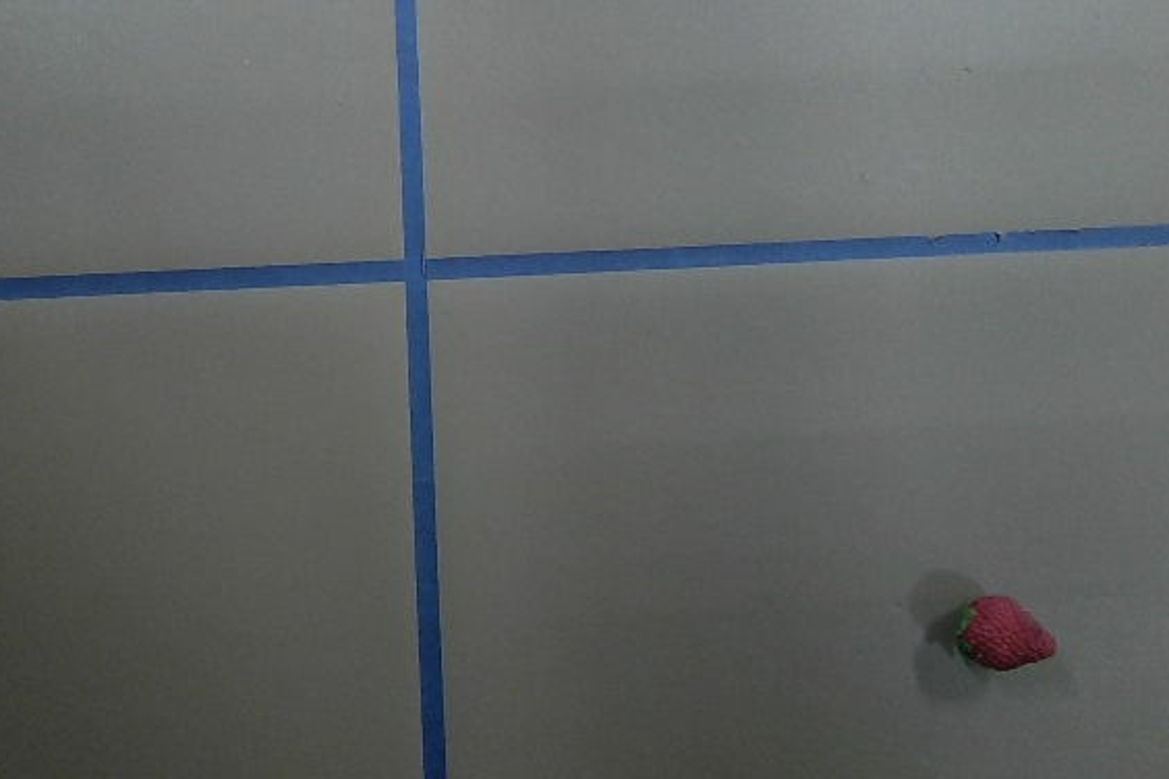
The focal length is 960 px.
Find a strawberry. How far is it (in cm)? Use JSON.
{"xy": [1002, 635], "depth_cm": 39.5}
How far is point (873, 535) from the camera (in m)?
0.428
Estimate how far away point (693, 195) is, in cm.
44.0
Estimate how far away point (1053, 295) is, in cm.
43.8
